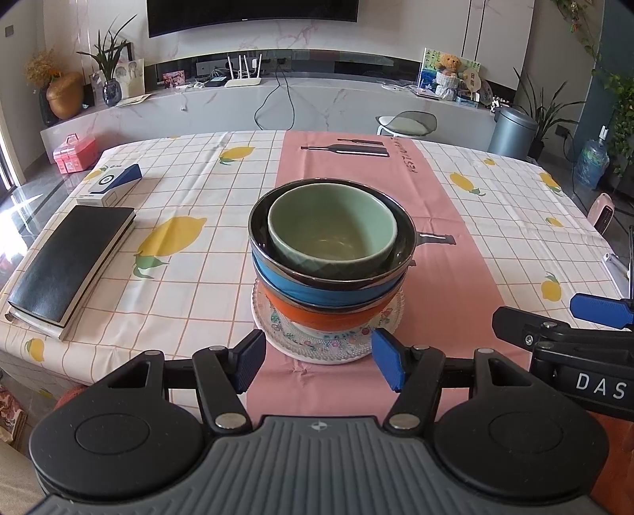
Q1. Which has the larger distance to the camera, pixel [285, 287] or pixel [189, 355]?
A1. Pixel [189, 355].

Q2. Which has the larger distance to the camera, pixel [504, 135] or pixel [540, 239]?
A2. Pixel [504, 135].

Q3. Which has the larger distance to the camera, pixel [411, 112] or pixel [170, 70]?
A3. Pixel [170, 70].

Q4. From the camera, how far is pixel [246, 20]? (in inches)
A4. 45.1 in.

Q5. Pixel [411, 112] is how far from pixel [285, 287]? (in inches)
A5. 49.0 in.

